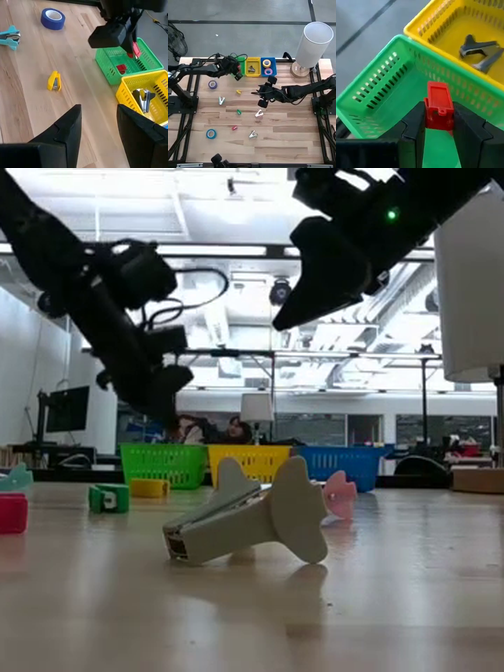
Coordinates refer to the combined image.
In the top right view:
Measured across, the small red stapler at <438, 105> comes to 18 mm.
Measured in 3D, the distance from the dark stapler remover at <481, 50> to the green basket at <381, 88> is 138 mm.
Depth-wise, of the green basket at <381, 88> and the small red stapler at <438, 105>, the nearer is the small red stapler.
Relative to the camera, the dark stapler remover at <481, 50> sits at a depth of 189 mm.
